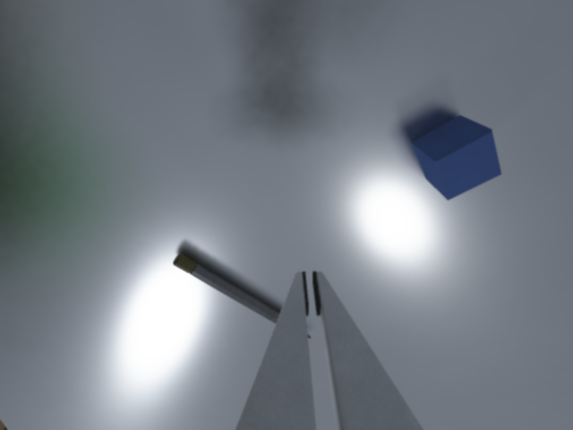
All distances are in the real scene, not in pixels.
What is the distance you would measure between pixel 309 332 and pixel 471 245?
14.0 centimetres

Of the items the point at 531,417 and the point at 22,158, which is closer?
the point at 22,158

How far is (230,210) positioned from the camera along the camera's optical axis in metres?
0.163

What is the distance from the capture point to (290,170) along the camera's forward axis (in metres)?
0.151

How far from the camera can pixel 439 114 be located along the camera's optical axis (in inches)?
5.40

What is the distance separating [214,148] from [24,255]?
14.6 centimetres

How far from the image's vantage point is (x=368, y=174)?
0.505ft

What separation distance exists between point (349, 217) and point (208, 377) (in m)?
0.217

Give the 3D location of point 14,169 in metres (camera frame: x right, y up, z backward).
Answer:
(-0.141, 0.023, -0.143)

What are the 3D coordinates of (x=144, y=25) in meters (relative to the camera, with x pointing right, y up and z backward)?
(-0.058, 0.077, -0.112)

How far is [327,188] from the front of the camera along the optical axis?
0.158 meters

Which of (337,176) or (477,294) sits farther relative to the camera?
(477,294)

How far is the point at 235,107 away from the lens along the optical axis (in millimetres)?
131

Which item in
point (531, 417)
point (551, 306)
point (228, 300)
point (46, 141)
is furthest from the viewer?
point (531, 417)

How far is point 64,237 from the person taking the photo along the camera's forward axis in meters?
0.169

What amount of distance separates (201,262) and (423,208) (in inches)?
5.71

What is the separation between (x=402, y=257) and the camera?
0.190 metres

